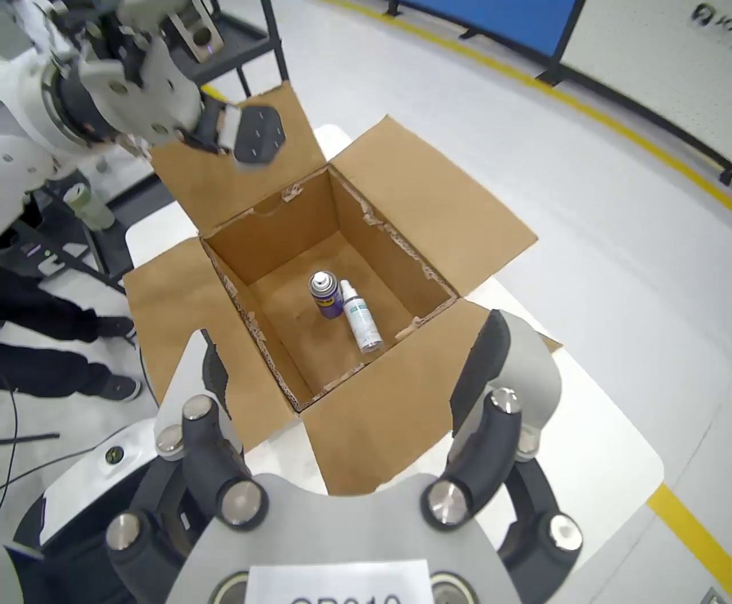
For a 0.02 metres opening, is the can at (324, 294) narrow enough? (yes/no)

no

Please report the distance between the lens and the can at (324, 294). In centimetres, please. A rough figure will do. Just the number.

41

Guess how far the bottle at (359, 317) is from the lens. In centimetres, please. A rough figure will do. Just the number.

45

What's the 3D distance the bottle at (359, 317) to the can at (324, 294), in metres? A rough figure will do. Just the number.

0.08

